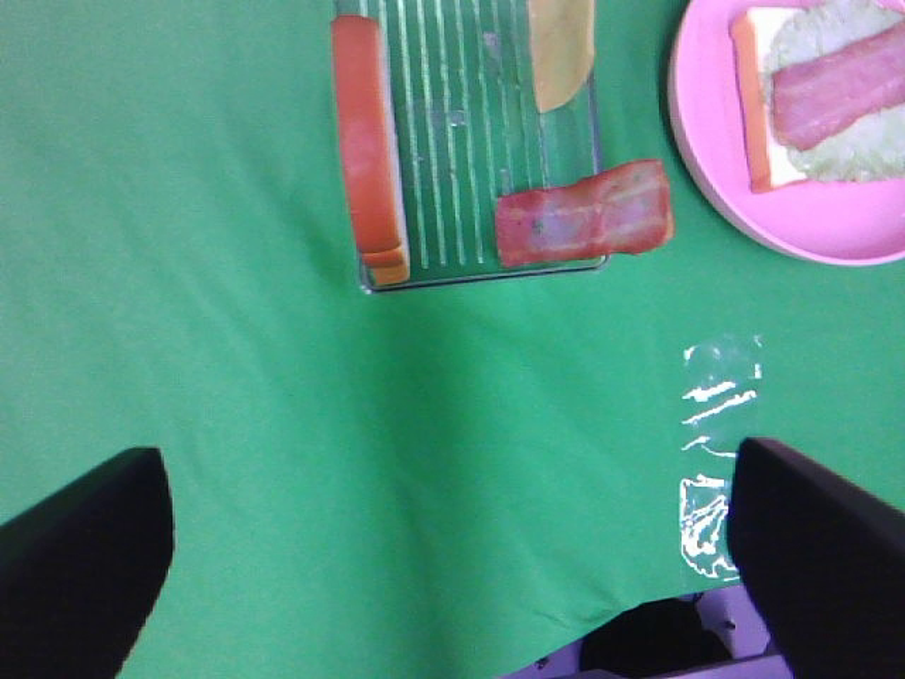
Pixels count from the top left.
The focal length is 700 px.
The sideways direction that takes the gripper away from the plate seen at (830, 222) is left.
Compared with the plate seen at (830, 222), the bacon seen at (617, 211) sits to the left in the photo.
